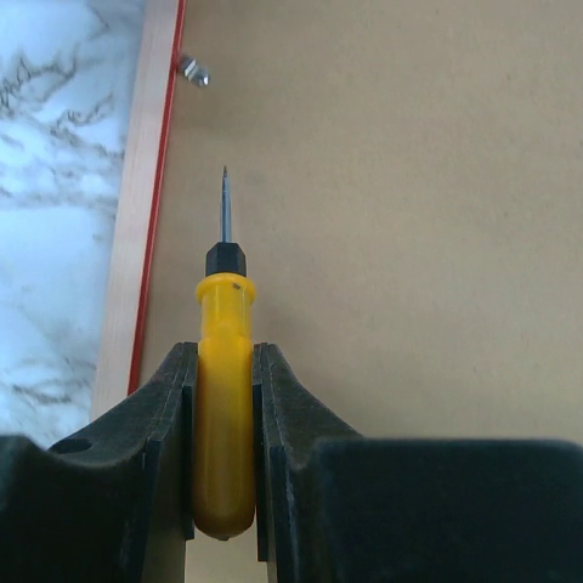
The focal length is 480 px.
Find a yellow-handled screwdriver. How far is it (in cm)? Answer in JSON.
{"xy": [224, 434], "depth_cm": 11.0}
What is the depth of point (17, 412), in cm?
23.2
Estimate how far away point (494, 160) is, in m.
0.203
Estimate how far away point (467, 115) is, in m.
0.205
